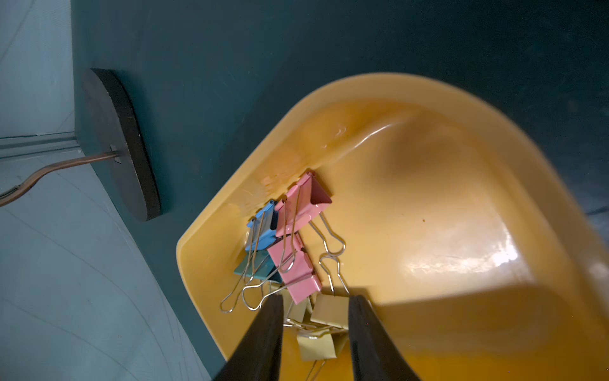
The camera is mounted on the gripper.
> How wide should I open the fingers to get around the pink clip near (x=314, y=199)?
3 centimetres
> What's the camera depth reading for the pink clip near (x=314, y=199)?
15 centimetres
> If I'm looking through this camera, how far away is the blue clip near (x=267, y=215)?
18 centimetres
> What's the length of the vector from the pink clip near (x=314, y=199) to the blue clip near (x=267, y=215)?
5 centimetres
